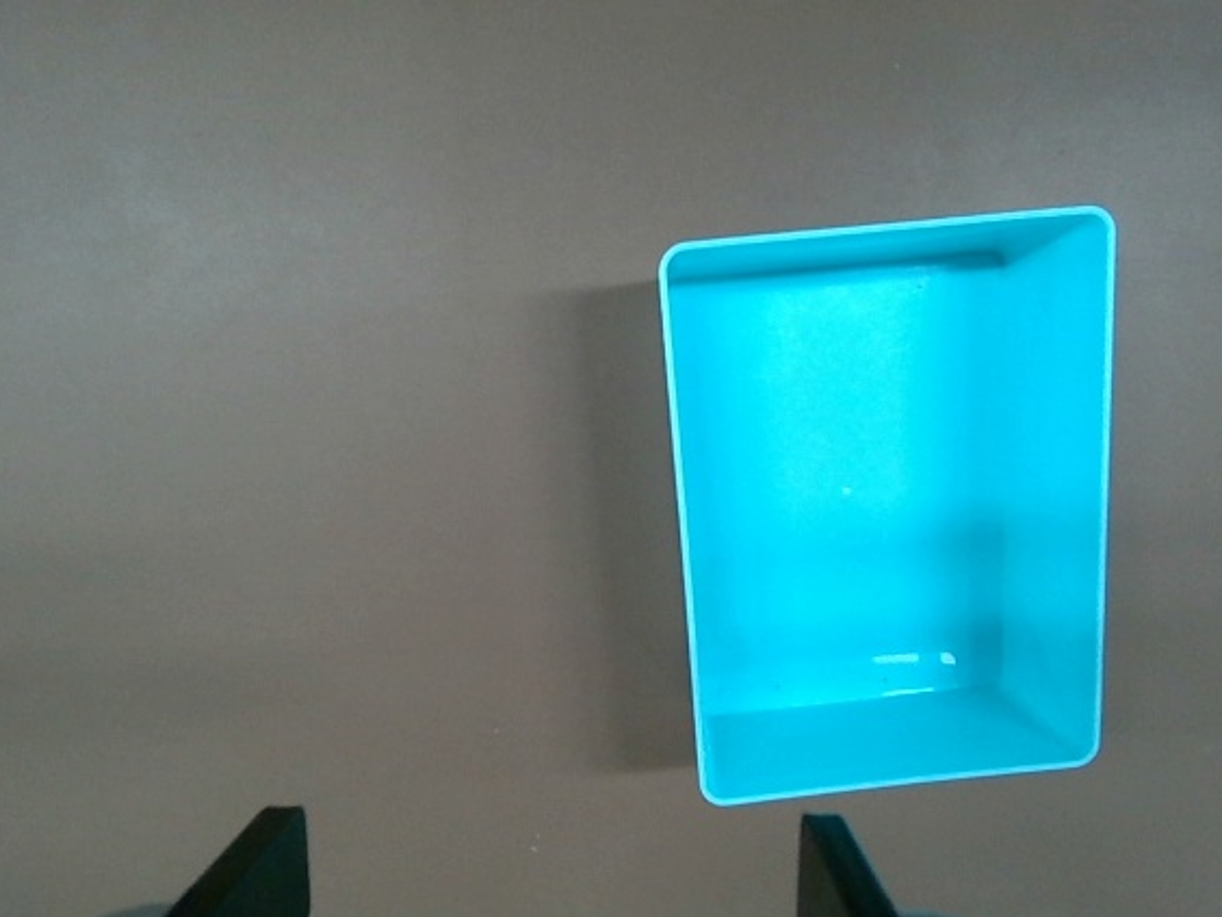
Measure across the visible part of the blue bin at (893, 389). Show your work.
Physical span ≈ 25.8 cm
Edges: (681, 523), (1107, 489)
Apparent span = sqrt((1107 - 681)^2 + (523 - 489)^2) = 427 px
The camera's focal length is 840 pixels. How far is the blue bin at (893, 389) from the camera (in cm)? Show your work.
Depth = focal length * physical span / apparent span = 840 * 25.8 / 427 = 50.8 cm
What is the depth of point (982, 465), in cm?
56.4
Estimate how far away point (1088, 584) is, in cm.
50.8
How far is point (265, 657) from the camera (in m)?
0.573
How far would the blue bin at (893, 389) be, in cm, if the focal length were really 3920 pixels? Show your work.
Depth = focal length * physical span / apparent span = 3920 * 25.8 / 427 = 236.9 cm
